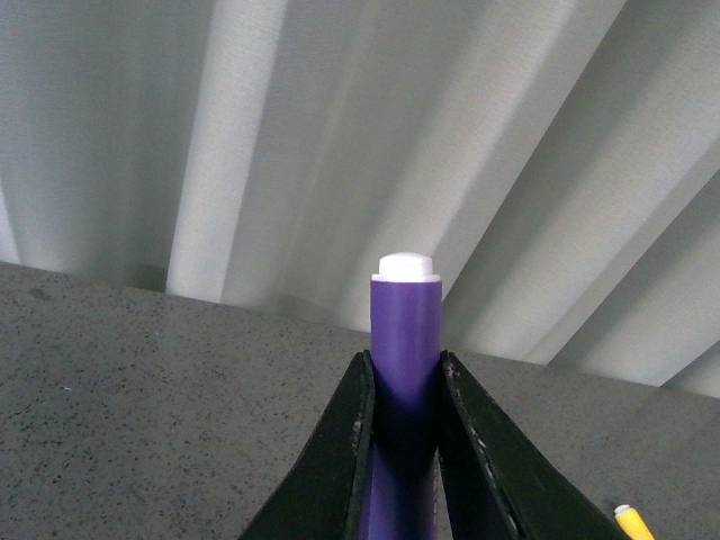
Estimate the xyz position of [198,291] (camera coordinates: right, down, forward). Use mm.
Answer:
(-133, 13, 369)

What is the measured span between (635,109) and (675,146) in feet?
0.141

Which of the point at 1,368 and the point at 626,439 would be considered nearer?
the point at 1,368

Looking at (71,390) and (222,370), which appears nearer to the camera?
(71,390)

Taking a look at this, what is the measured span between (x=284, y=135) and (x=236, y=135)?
1.20 inches

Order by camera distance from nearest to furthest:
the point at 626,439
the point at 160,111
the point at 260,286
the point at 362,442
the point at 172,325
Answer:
the point at 362,442, the point at 160,111, the point at 172,325, the point at 260,286, the point at 626,439

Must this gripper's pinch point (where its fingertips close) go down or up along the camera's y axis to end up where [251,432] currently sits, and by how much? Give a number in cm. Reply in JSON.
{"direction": "down", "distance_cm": 8.0}

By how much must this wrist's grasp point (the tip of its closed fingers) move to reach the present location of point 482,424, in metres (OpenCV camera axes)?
(0.011, 0.003, -0.027)

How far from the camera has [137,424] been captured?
0.267m

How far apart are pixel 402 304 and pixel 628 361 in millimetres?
538

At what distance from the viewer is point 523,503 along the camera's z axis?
59 millimetres

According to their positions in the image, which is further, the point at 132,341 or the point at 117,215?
the point at 117,215

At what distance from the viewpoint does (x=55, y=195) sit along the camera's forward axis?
30.7cm

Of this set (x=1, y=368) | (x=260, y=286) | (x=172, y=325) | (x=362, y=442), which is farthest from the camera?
(x=260, y=286)

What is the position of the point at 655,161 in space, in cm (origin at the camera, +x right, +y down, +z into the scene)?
(23.1, -9.0, 34.8)

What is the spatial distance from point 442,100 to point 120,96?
8.64 inches

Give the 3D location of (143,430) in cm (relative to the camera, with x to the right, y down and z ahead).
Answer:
(-12.9, 9.2, 26.6)

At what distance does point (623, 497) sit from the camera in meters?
0.374

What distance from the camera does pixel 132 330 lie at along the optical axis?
32.2 cm

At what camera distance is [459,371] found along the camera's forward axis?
0.296ft

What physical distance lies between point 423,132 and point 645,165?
0.179 meters

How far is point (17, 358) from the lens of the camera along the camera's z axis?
0.273 meters

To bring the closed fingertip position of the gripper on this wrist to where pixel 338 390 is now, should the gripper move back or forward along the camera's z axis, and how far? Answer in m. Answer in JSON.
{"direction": "back", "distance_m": 0.019}

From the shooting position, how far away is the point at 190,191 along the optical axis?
320mm

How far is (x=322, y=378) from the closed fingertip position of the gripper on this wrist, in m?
0.259

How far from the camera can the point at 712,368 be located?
54.1 cm

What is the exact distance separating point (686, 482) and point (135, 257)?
21.38 inches
